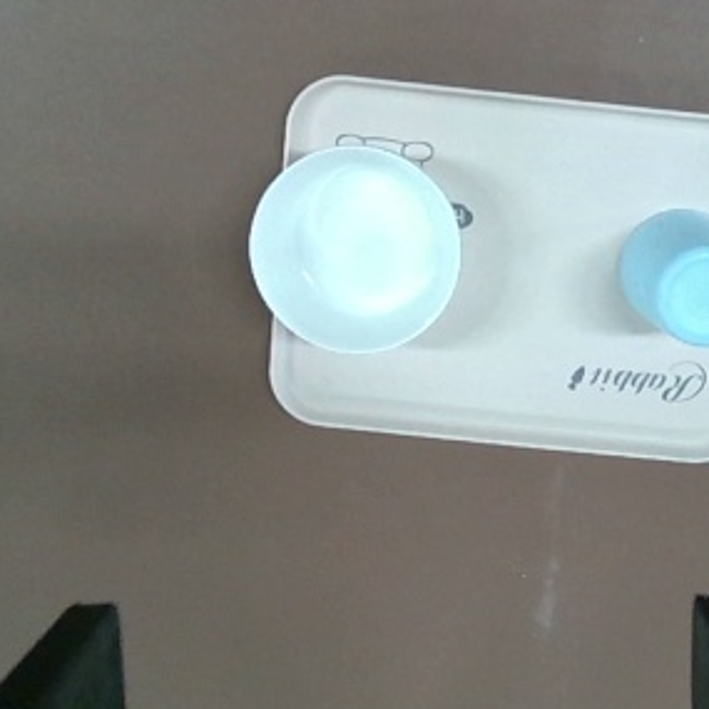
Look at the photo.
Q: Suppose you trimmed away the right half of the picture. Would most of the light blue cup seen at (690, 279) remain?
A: No.
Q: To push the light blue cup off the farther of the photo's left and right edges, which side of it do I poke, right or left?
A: Right.
